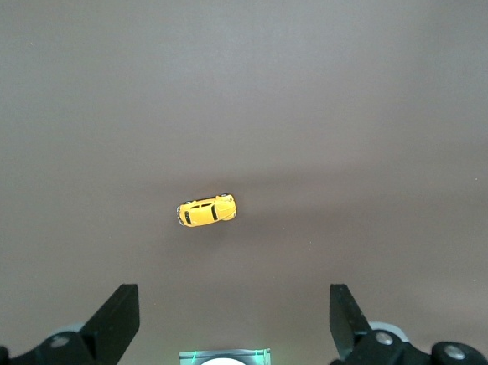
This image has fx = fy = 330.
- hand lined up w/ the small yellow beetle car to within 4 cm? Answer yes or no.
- no
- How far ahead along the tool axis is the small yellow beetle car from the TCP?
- 42.8 cm
